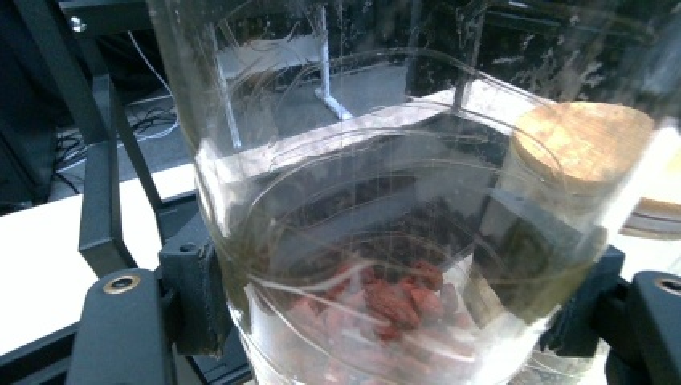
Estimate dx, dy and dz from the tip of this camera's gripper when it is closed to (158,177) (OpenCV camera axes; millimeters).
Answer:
(-219, -23, 286)

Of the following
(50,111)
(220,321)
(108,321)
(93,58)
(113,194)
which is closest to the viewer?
(108,321)

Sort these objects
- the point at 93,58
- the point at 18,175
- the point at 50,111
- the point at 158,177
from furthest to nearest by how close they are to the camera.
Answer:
the point at 50,111 > the point at 18,175 > the point at 158,177 > the point at 93,58

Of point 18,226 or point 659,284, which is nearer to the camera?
point 659,284

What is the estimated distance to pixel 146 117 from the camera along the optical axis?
2013 millimetres

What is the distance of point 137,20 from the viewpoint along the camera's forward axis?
0.803ft

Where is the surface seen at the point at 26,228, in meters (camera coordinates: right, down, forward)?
(-0.299, 0.035, 0.330)

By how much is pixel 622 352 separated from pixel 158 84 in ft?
7.75

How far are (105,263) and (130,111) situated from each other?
2.27m

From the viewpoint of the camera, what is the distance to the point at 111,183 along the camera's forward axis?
0.453ft

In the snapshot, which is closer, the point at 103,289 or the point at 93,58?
the point at 103,289

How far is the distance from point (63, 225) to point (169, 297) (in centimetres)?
35.1

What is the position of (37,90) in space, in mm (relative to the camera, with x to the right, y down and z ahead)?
(-1510, -508, 1729)

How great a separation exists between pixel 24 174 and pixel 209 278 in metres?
1.68

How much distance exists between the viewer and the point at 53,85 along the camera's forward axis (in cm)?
176.1

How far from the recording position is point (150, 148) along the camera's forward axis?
71.34 inches

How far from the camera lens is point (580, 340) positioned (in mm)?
77

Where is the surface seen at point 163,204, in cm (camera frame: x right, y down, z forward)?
(-16.7, 1.2, 32.8)

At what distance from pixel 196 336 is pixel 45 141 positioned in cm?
205.3

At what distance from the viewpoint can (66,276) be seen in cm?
28.0

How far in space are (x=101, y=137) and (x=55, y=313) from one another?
17.3 centimetres

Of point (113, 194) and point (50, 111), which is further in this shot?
point (50, 111)

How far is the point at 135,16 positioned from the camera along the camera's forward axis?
0.797 ft

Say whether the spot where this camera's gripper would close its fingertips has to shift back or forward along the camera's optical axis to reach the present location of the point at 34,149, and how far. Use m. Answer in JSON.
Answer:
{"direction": "forward", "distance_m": 1.336}

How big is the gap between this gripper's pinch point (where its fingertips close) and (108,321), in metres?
0.08

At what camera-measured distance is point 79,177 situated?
5.559ft

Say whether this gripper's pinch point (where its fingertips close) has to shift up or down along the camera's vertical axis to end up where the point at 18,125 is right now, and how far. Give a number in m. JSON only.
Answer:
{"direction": "up", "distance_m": 0.268}
